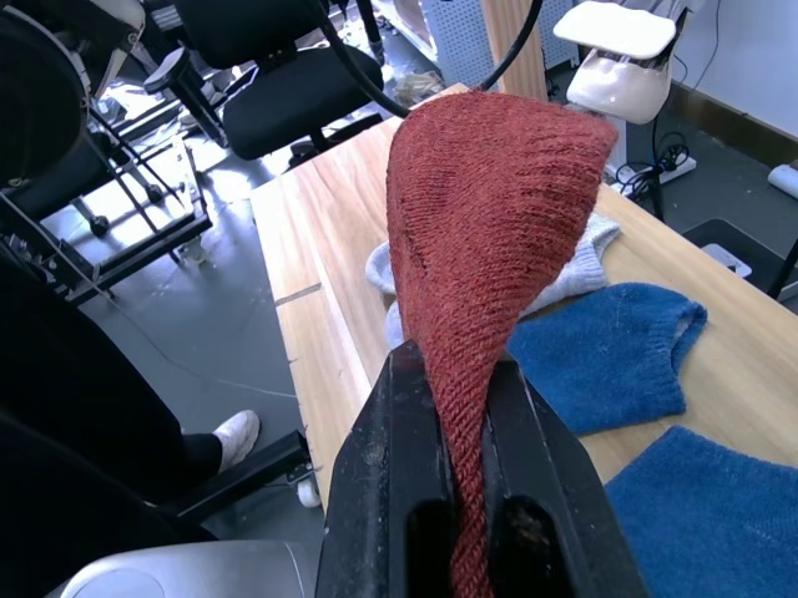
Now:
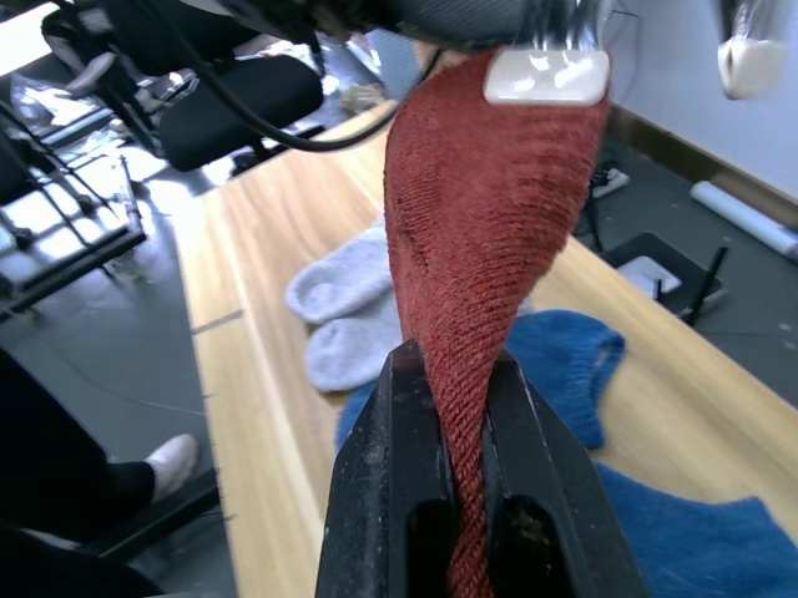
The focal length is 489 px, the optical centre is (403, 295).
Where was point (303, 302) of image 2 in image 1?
[381, 274]
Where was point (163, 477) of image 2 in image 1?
[229, 450]
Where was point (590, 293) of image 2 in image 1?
[668, 267]
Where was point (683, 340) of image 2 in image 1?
[768, 313]
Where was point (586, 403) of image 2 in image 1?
[667, 370]
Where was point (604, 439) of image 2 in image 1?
[685, 405]
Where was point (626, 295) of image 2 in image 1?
[706, 269]
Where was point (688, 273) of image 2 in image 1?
[763, 261]
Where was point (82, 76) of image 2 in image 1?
[158, 71]
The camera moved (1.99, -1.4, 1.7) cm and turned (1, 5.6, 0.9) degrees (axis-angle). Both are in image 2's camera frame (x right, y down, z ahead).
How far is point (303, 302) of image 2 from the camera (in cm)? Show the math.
Same point in image 1: (381, 274)
Lens distortion: small
Without the rotation = (381, 274) rotated by (-1, -5.6, -0.9) degrees = (333, 283)
Parallax in x = 333 - 303 = 30 px
Pixels from centre = 333 - 403 = -70 px
Depth = (focal length · move right - pixels from centre · move ahead) / parallax = (489 · 1.99 - (-70) · 1.7) / 30 = (973.11 - (-119)) / 30 = 1092.11 / 30 = 36.4 cm
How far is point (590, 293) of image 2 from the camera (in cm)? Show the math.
Same point in image 1: (668, 267)
Lens distortion: small
Without the rotation = (668, 267) rotated by (-1, -5.6, -0.9) degrees = (609, 273)
Parallax in y = 273 - 293 = -20 px
Pixels from centre = 273 - 295 = -22 px
Depth = (focal length · move down - pixels from centre · move ahead) / parallax = (489 · (-1.4) - (-22) · 1.7) / (-20) = (-684.6 - (-37.4)) / (-20) = -647.2 / (-20) = 32.4 cm
